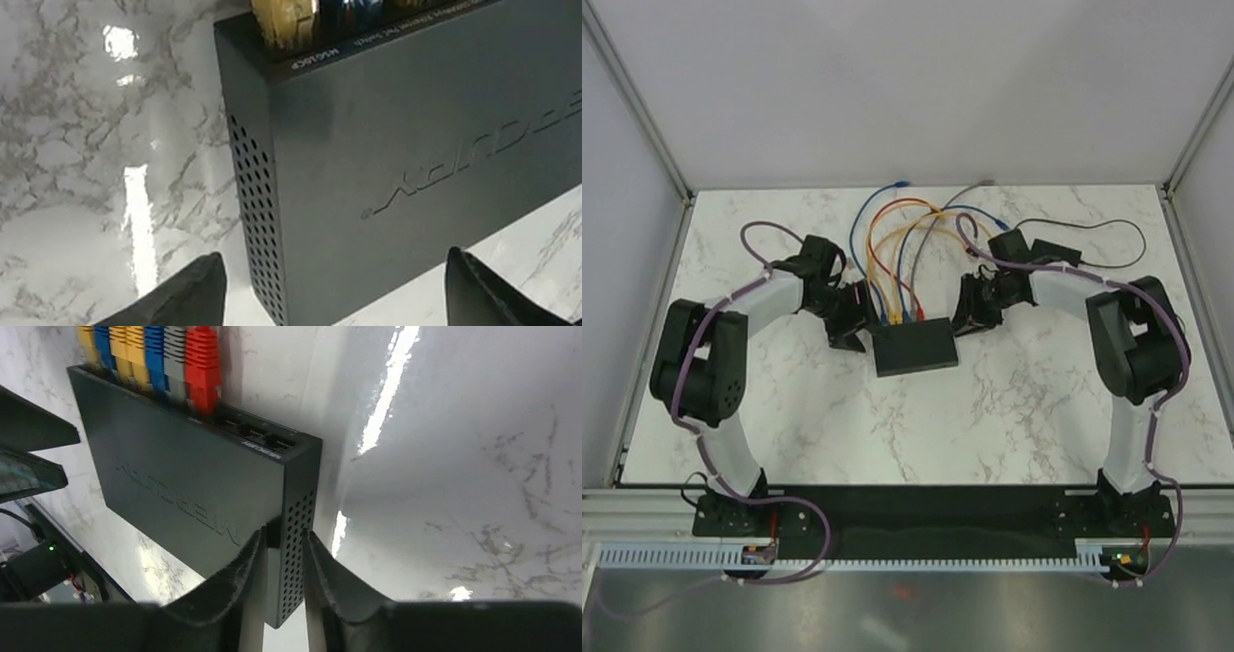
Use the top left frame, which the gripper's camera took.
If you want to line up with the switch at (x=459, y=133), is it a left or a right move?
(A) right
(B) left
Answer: (A) right
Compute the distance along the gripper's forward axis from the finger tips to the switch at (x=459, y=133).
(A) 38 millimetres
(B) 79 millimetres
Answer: (A) 38 millimetres
